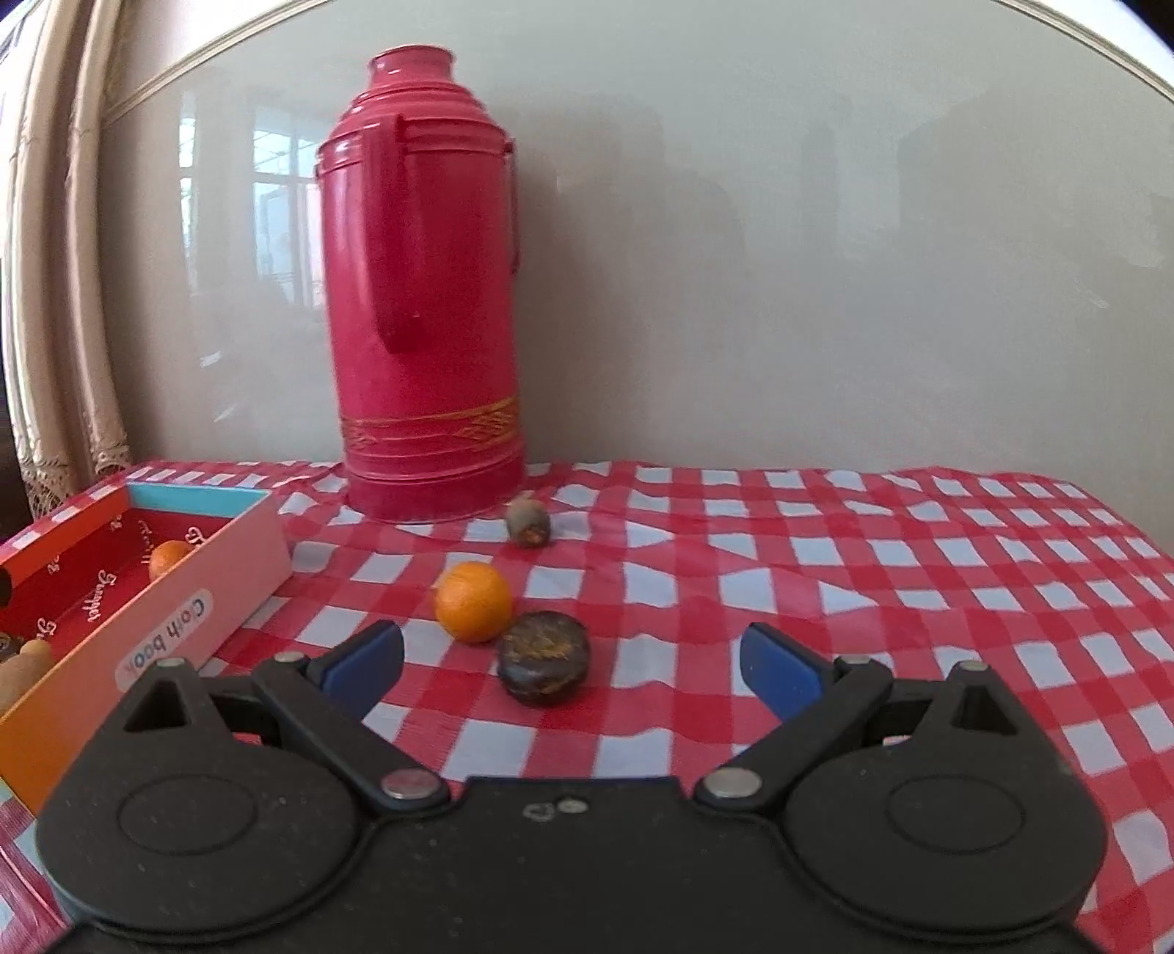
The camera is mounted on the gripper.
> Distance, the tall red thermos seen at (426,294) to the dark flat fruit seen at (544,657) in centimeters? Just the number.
24.0
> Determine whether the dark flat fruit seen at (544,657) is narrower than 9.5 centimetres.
yes
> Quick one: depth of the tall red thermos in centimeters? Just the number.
32.8
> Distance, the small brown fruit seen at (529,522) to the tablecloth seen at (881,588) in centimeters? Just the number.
21.9
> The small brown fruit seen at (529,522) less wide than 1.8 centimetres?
no
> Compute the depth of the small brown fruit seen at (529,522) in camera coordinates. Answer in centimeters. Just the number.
34.0
